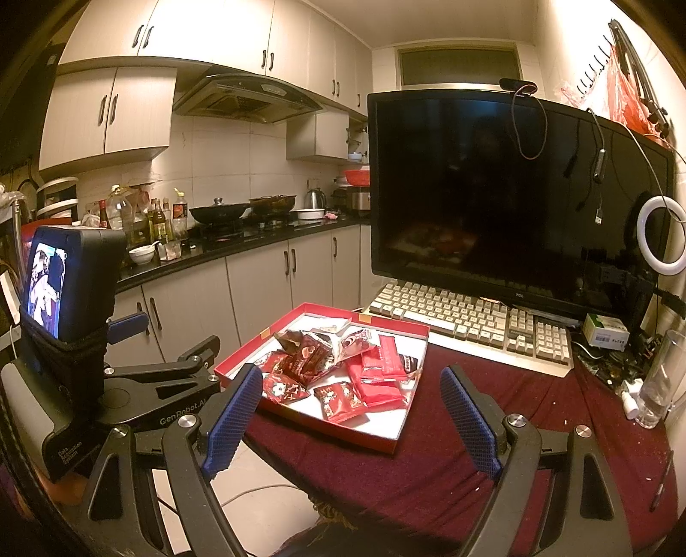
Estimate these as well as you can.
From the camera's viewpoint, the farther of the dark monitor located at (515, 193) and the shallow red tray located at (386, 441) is the dark monitor.
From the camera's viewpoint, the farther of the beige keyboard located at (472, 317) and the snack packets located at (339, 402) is the beige keyboard.
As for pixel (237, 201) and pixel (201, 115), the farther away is pixel (237, 201).
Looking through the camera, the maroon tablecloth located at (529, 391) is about 31.7 centimetres away.
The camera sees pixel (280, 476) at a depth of 82.7 centimetres.
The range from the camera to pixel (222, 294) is 100.9 centimetres.
